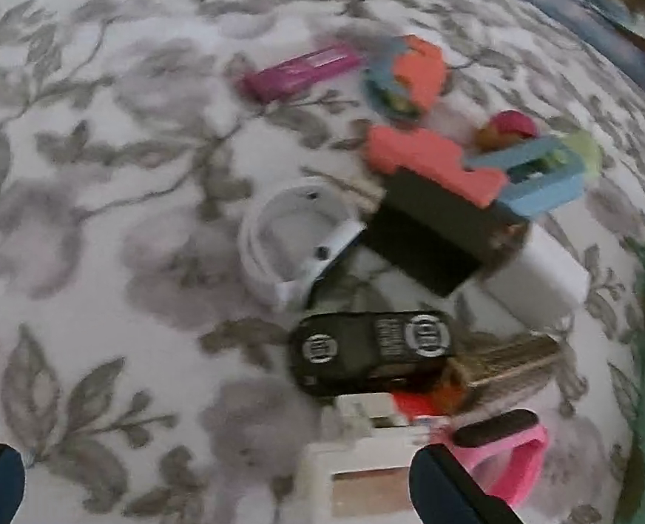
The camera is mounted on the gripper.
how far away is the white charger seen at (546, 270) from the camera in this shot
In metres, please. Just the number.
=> 0.195
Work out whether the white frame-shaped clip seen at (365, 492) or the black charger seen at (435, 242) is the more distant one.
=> black charger
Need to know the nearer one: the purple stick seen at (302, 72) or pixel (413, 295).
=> pixel (413, 295)
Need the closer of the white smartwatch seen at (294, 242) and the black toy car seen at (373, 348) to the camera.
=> black toy car
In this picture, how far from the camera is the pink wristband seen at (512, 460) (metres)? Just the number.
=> 0.183
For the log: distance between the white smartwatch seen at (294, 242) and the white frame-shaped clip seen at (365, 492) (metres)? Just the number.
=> 0.112
